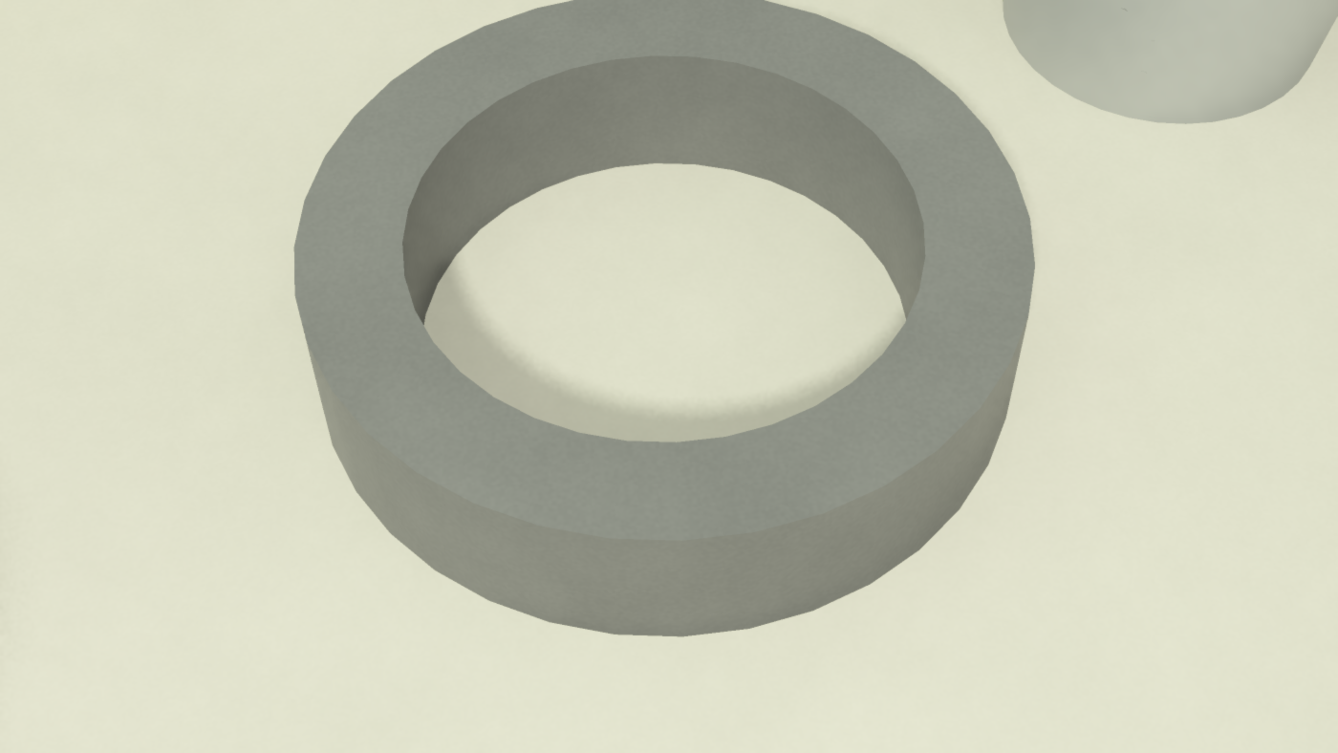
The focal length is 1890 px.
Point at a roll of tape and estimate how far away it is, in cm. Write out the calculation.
Location: (664, 503)
Edges: (300, 318), (1027, 318)
Size in pixels = 1027 - 300 = 727 px
Real size ≈ 10.2 cm
Depth = focal length · real size / size in pixels = 1890 · 10.2 / 727 = 26.5 cm
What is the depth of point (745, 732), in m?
0.252
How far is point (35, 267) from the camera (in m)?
0.304
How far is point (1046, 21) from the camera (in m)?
0.319
